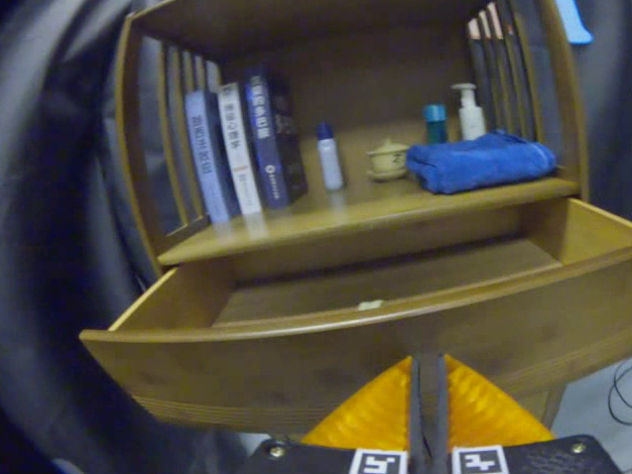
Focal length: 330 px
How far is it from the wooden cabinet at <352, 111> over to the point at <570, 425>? Approx. 1.045m
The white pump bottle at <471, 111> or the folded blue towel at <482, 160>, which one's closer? The folded blue towel
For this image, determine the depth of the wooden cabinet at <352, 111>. Approx. 0.637m
